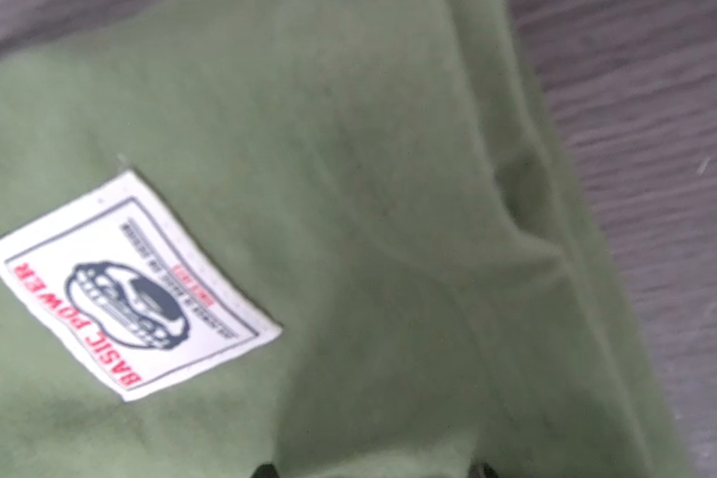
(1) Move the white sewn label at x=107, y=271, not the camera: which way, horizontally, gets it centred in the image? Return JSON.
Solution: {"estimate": "right"}
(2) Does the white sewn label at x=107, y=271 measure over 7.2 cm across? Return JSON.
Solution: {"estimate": false}
